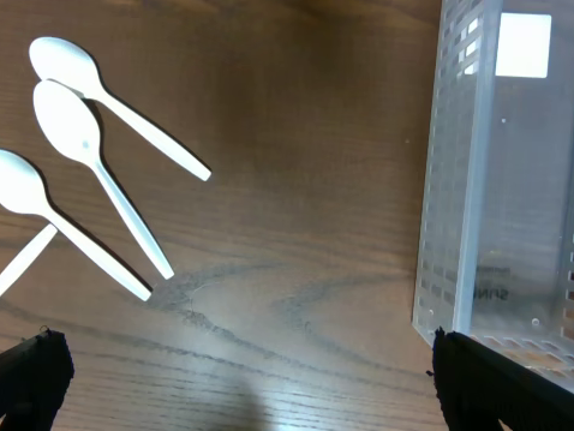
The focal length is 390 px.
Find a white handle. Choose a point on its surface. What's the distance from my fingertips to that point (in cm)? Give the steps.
Where the fingertips would meet: at (243, 353), depth: about 9.5 cm
White handle: at (132, 221), depth: about 29.2 cm
Ahead = object depth - fingertip depth = 29.2 - 9.5 = 19.7 cm
Right of the fingertips: about -8.5 cm
Down from the fingertips: about -2.9 cm
Straight-line distance = sqrt(ahead^2 + right^2 + down^2) = sqrt(19.7^2 + (-8.5)^2 + (-2.9)^2) = 21.7 cm
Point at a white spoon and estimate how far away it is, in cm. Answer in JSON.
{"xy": [64, 114], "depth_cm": 28.4}
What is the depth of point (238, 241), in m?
0.292
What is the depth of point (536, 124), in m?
0.280
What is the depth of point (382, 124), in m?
0.286
